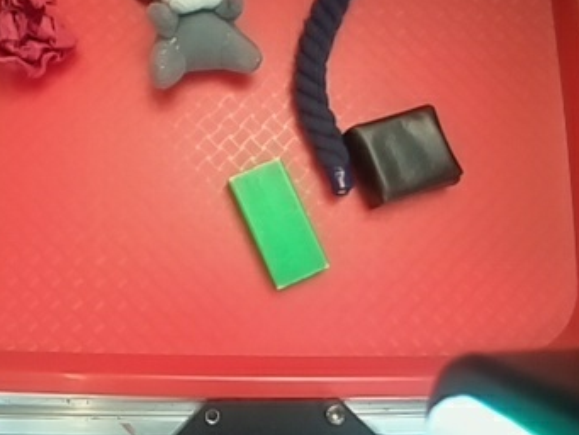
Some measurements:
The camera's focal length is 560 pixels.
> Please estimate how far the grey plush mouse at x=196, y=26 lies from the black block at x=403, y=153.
Roughly 0.122 metres.
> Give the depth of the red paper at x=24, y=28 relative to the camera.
Roughly 0.260 metres.
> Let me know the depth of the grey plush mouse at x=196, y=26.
Roughly 0.274 metres.
